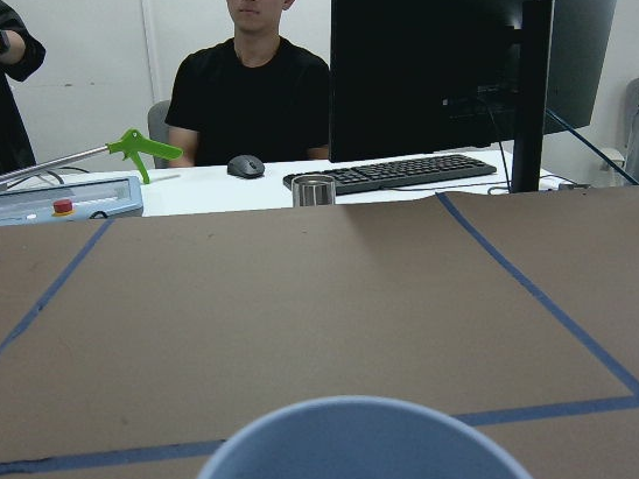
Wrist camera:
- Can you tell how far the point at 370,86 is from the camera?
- About 69.9 cm.
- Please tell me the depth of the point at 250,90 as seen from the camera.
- About 138.7 cm.
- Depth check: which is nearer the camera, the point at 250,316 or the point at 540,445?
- The point at 540,445.
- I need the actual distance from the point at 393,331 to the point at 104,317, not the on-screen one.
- About 22.2 cm.
